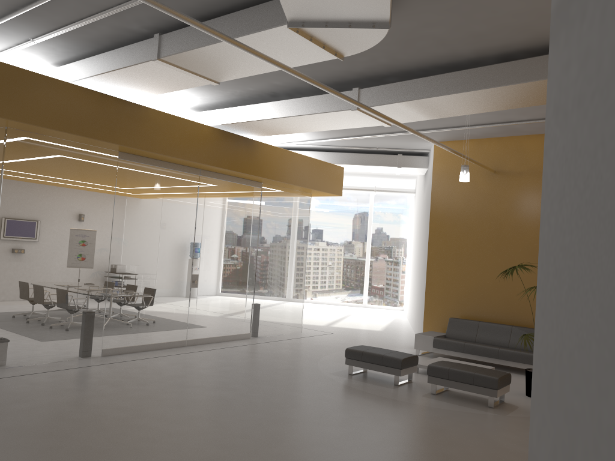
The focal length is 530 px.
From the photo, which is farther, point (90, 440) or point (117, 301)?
point (117, 301)

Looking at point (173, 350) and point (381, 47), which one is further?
point (173, 350)

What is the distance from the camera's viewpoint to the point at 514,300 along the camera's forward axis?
34.3 feet

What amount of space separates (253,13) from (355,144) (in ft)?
23.8

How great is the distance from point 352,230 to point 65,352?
13.2 m

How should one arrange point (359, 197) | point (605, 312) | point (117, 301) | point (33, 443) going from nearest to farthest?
point (605, 312) → point (33, 443) → point (117, 301) → point (359, 197)

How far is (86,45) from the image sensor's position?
24.1ft

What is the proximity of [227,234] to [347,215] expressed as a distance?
998cm

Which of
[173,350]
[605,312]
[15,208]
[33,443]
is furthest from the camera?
[173,350]

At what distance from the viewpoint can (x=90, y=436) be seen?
5017 millimetres

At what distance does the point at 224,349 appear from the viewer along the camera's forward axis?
32.1 ft

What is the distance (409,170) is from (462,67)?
6.17m

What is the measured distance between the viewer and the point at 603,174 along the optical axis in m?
2.65

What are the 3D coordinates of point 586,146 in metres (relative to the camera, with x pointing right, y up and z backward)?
(1.52, 0.46, -2.90)

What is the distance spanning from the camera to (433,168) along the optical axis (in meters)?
11.7

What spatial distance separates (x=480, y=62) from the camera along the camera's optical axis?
6.94 m

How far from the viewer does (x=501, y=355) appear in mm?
9463

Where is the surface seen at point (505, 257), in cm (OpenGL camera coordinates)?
(395, -54, -1062)

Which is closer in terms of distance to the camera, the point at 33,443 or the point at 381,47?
the point at 33,443

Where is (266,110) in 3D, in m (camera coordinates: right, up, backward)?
(-0.68, 2.00, -8.88)

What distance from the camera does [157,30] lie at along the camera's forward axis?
666 cm

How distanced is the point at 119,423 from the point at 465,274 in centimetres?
777

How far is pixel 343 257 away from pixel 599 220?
17.3 metres
